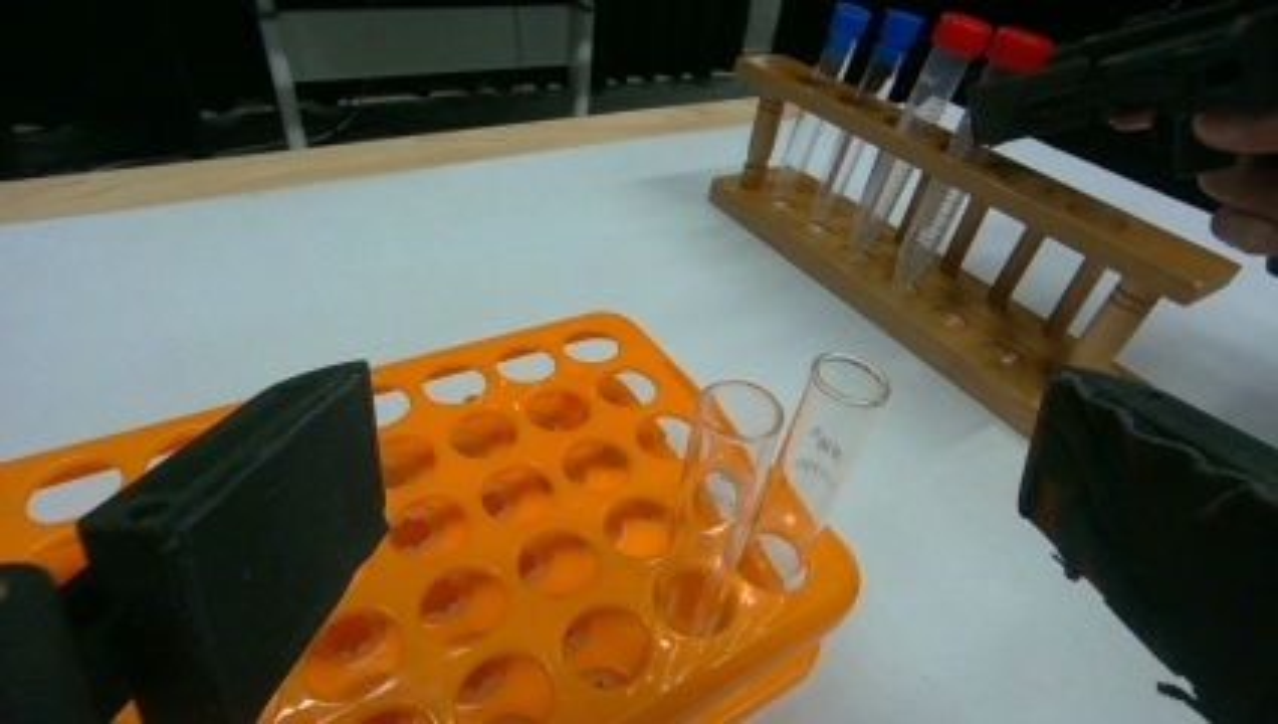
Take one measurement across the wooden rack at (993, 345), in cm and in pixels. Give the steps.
Real size ~ 8.9 cm
Edges: (904, 344), (992, 155)
Apparent size = sqrt((992 - 904)**2 + (344 - 155)**2) = 208 px
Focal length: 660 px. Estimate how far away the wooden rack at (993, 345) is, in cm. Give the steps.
Depth = focal length * real size / apparent size = 660 * 8.9 / 208 = 28.2 cm
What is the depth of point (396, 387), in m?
0.19
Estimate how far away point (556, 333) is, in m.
0.21
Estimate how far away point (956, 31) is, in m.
0.27
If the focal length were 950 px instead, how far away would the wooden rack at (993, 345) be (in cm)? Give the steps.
Depth = focal length * real size / apparent size = 950 * 8.9 / 208 = 40.6 cm
